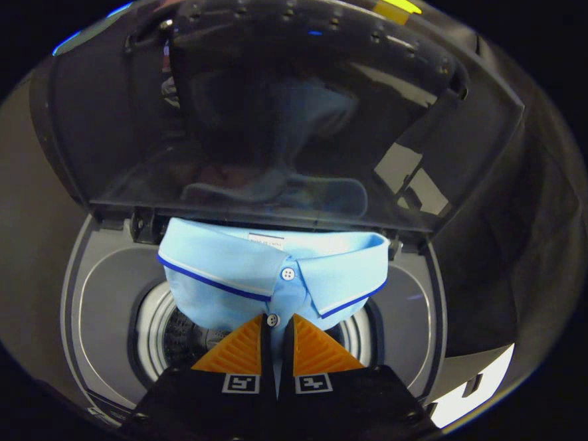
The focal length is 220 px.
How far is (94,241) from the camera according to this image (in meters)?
0.15

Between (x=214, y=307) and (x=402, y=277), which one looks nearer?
(x=214, y=307)

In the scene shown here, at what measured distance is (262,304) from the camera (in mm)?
140

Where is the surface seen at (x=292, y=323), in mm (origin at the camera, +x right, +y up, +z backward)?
(0, -74, -123)

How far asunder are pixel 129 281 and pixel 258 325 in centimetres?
14.9

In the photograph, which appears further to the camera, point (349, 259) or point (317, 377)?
point (349, 259)

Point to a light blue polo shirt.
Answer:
(250, 275)

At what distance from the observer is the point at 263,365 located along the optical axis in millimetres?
77

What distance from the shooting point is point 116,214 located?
162 mm

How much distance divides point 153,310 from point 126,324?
0.04m

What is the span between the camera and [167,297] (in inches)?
7.58

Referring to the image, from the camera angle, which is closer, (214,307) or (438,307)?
(214,307)

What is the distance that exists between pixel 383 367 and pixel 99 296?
22.0cm

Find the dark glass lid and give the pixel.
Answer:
[282,116]

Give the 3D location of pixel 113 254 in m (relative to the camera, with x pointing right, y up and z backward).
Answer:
(-0.159, -0.032, -0.141)

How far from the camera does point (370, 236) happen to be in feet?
0.58

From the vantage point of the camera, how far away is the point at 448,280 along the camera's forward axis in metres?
0.53

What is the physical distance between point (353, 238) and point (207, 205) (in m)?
0.12

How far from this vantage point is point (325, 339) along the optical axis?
103 mm
